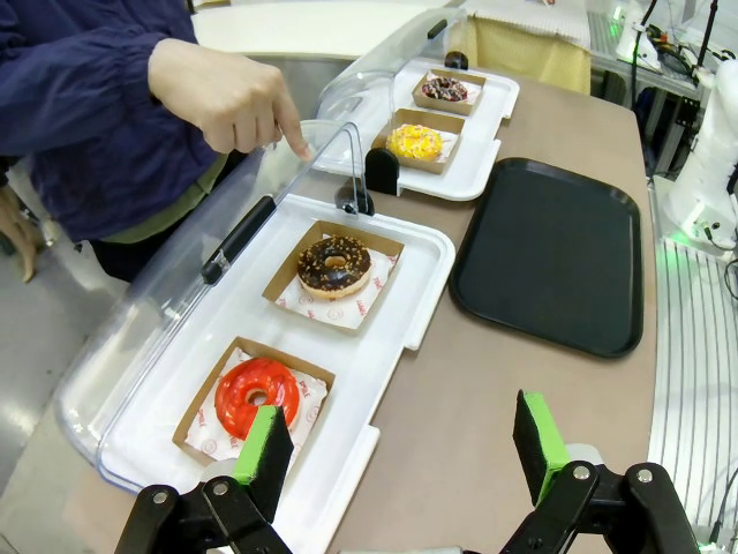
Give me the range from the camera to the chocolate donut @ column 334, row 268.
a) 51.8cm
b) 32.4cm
a) 51.8cm
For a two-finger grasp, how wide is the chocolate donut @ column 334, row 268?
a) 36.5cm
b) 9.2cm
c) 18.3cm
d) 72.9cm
b) 9.2cm
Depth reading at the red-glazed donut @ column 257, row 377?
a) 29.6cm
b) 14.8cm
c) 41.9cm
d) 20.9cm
c) 41.9cm
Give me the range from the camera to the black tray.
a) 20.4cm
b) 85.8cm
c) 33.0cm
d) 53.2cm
d) 53.2cm
